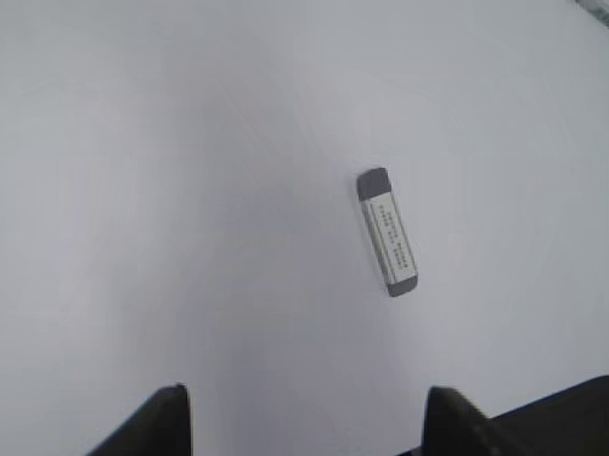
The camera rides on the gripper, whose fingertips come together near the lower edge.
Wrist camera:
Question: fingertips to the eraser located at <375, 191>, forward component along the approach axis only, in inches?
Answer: Estimated 7.2in.

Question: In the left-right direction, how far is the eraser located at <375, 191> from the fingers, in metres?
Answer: Around 0.036m right.

